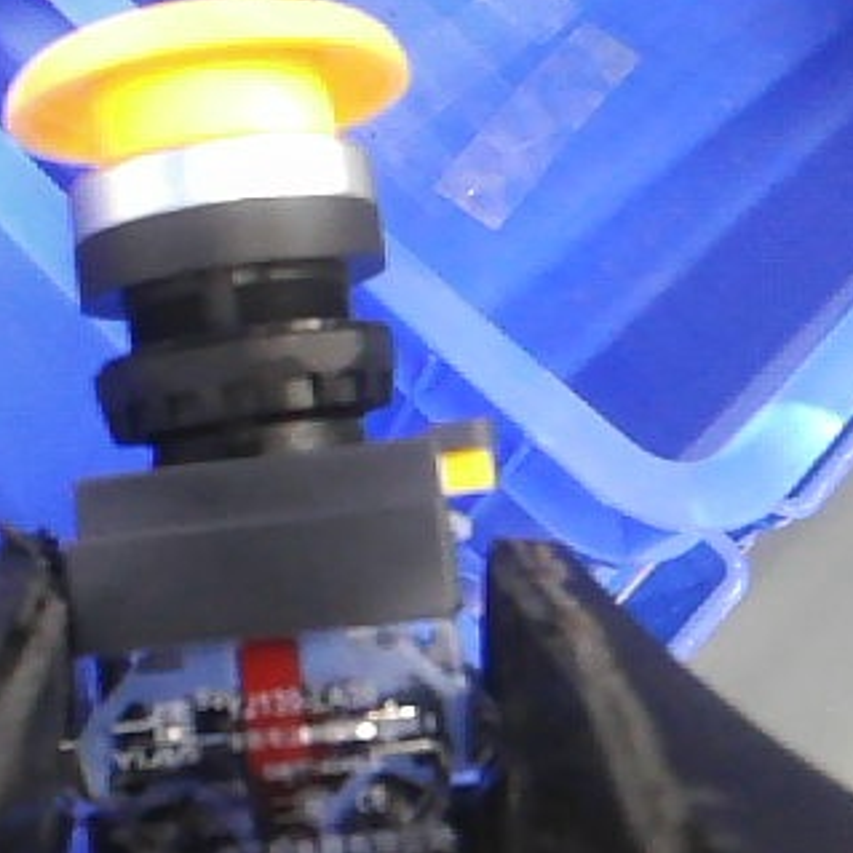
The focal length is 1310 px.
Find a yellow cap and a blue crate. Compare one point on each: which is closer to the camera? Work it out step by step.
Yellow cap: at (212, 68), depth ≈ 11.5 cm
Blue crate: at (760, 84), depth ≈ 57.2 cm
Depths: 11.5 < 57.2
Closer: yellow cap
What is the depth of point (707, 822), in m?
0.070
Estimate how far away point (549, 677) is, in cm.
9.1
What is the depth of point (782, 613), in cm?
118.4
